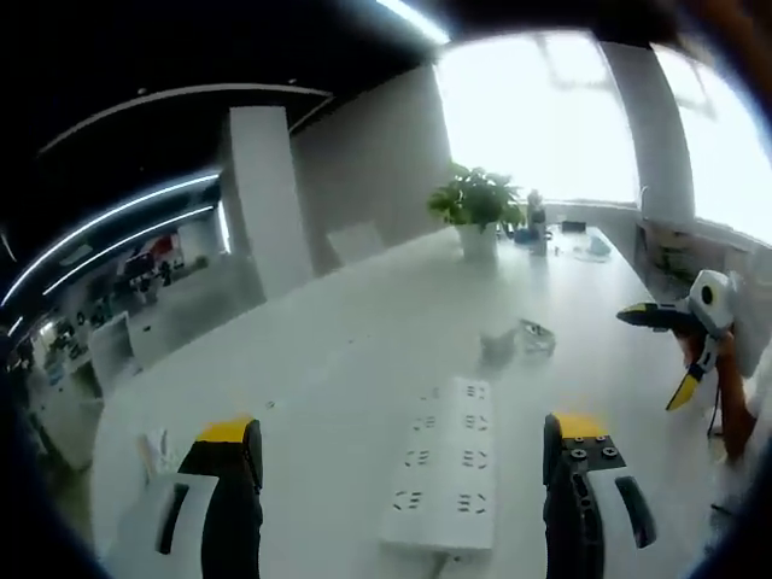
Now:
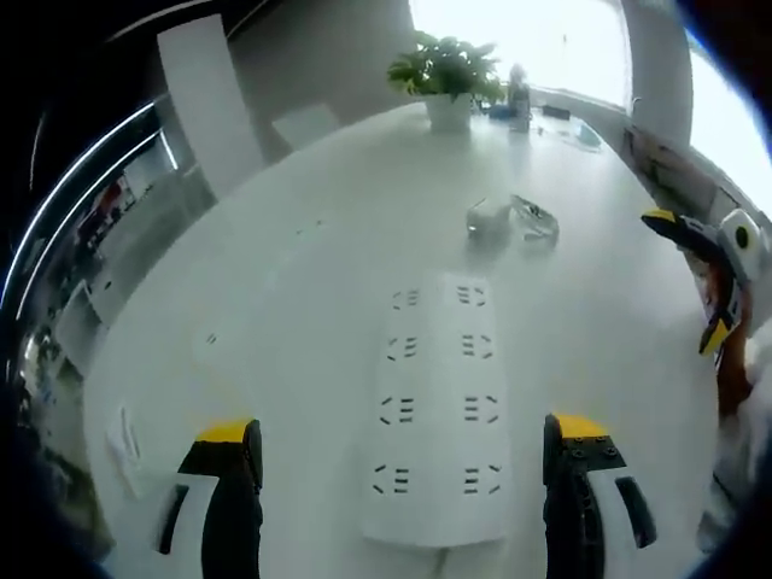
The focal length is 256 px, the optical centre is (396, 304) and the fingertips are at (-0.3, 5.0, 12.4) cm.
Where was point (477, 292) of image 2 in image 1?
[480, 390]
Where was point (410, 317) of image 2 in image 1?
[431, 404]
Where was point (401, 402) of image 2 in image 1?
[419, 453]
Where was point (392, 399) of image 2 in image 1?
[414, 452]
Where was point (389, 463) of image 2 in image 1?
[406, 490]
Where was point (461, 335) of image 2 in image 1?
[465, 415]
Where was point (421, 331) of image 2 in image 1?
[438, 412]
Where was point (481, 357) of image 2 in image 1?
[478, 429]
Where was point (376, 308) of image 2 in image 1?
[406, 400]
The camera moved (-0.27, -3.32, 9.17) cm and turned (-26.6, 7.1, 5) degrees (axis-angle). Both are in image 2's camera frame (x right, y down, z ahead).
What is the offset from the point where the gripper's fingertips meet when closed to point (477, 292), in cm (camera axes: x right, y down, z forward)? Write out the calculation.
Same point in image 1: (480, 390)
Lens distortion: too large to triangulate
Depth by eye ≈ 20.0 cm
Right of the camera ≈ 6.5 cm
Down from the camera ≈ -1.0 cm
From the fingertips = (right, down, depth) - fingertips = (6.5, -1.0, 20.0) - (-0.3, 5.0, 12.4) = (6.8, -6.0, 7.6) cm
Would closing now pinch that exact spot? no
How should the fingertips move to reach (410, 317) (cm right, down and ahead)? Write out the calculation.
Same point in image 1: (431, 404)
Lens distortion: too large to triangulate
Depth by eye ≈ 19.3 cm
Right of the camera = (x - centre x) × depth / focal length = (410 - 396) × 19.3 / 256 = 1.1 cm
Down from the camera = (y - centre y) × depth / focal length = (317 - 304) × 19.3 / 256 = 1.0 cm
From the fingertips = (right, down, depth) - fingertips = (1.1, 1.0, 19.3) - (-0.3, 5.0, 12.4) = (1.4, -4.0, 6.9) cm
Would closing now pinch that exact spot? no
